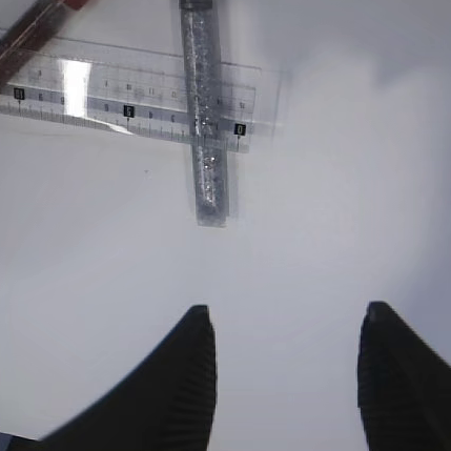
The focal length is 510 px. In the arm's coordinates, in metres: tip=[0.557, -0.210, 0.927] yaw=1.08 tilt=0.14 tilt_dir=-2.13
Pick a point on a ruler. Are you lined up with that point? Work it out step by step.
Ruler: at (78, 83)
Spot straight below the gripper: (319, 152)
Offset right in the picture ≈ -0.107 m
Offset up in the picture ≈ 0.030 m
Picture right, in the arm's axes = (cos(yaw), sin(yaw)) = (cos(1.08), sin(1.08)) = (0.471, 0.882)
Picture up, in the arm's axes = (-sin(yaw), cos(yaw)) = (-0.882, 0.471)
Move = offset right · picture right + offset up · picture up = -0.107 · (0.471, 0.882) + 0.030 · (-0.882, 0.471) = (-0.077, -0.080) m
New position = tip + move = (0.557, -0.210) + (-0.077, -0.080) = (0.480, -0.290) m
Length of the move = √((-0.077)² + (-0.080)²) = 0.111 m
Lined up (within 0.02 m)? 0.111 ≥ 0.02, so no
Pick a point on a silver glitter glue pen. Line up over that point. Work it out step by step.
Silver glitter glue pen: at (199, 20)
Spot straight below the gripper: (319, 152)
Offset right in the picture ≈ -0.052 m
Offset up in the picture ≈ 0.057 m
Picture right, in the arm's axes = (cos(yaw), sin(yaw)) = (cos(1.08), sin(1.08)) = (0.471, 0.882)
Picture up, in the arm's axes = (-sin(yaw), cos(yaw)) = (-0.882, 0.471)
Move = offset right · picture right + offset up · picture up = -0.052 · (0.471, 0.882) + 0.057 · (-0.882, 0.471) = (-0.075, -0.019) m
New position = tip + move = (0.557, -0.210) + (-0.075, -0.019) = (0.482, -0.229) m
Length of the move = √((-0.075)² + (-0.019)²) = 0.077 m
Already lined up (within 0.02 m)? 0.077 ≥ 0.02, so no
